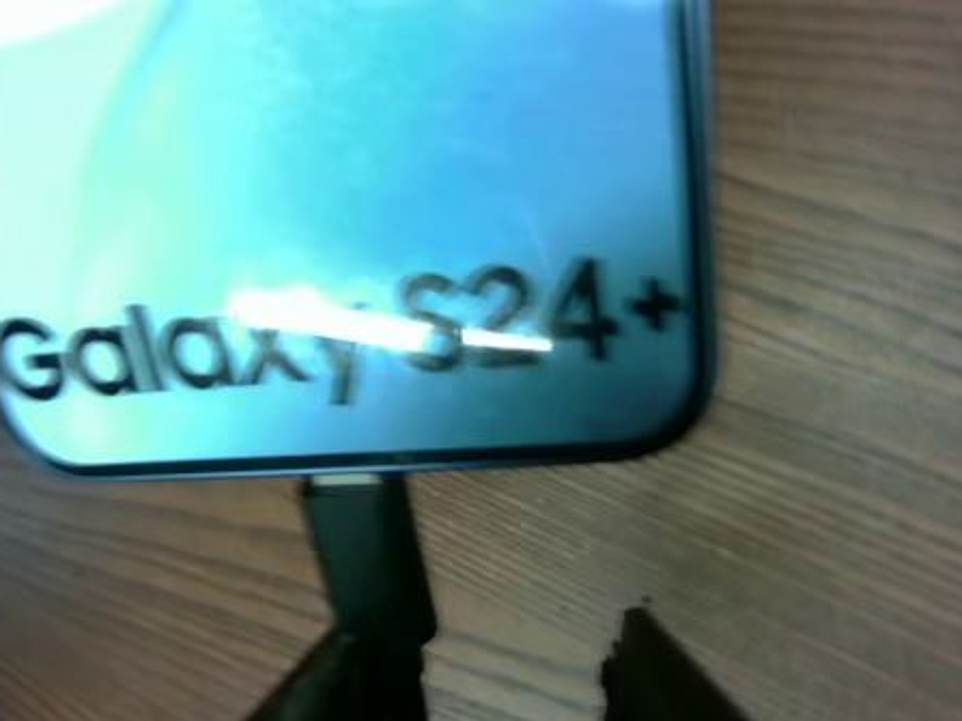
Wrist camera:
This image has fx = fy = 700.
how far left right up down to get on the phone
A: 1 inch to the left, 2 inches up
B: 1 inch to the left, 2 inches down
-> A
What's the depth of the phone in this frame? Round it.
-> 2 inches
